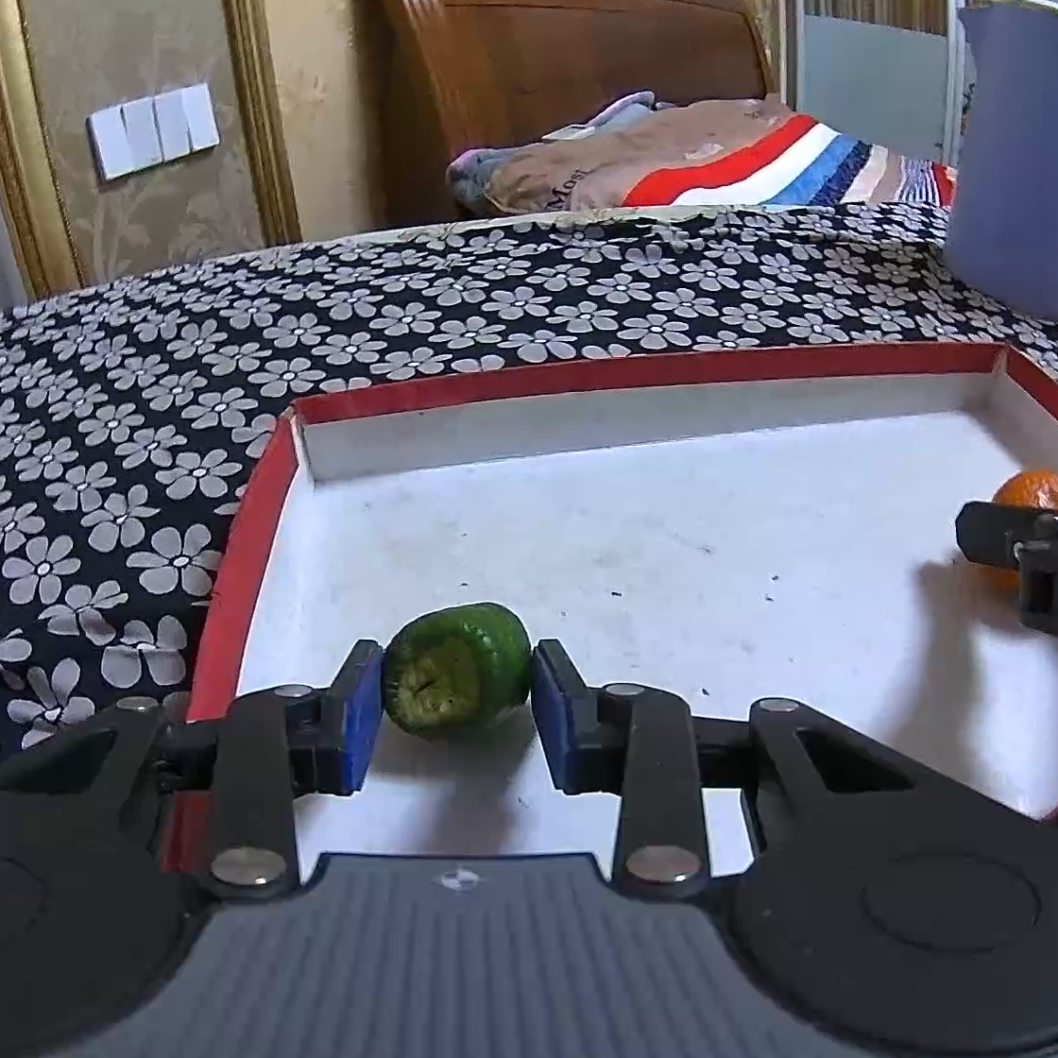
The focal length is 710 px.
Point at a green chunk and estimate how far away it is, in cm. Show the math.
Position in the image: (455, 667)
Edge pixels: (444, 610), (467, 726)
Apparent size = sqrt((467 - 444)^2 + (726 - 610)^2) = 118 px
True size: about 2.6 cm
Depth = focal length * true size / apparent size = 710 * 2.6 / 118 = 15.6 cm
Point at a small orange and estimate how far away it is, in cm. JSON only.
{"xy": [1032, 487], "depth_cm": 17.7}
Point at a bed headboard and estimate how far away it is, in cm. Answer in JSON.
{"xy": [487, 44], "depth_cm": 107.3}
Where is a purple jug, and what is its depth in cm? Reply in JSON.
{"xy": [1038, 231], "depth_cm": 34.5}
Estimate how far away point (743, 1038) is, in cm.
3.7
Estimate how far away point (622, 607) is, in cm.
19.9
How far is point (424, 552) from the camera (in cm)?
22.4
